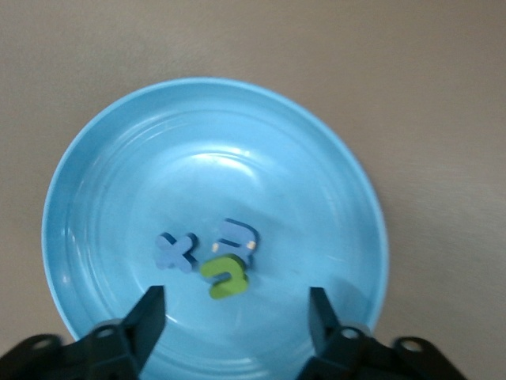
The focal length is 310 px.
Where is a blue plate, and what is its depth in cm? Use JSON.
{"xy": [103, 157], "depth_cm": 17.8}
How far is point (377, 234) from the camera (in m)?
0.160
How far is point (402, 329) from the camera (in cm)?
19.1
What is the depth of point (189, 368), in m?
0.197
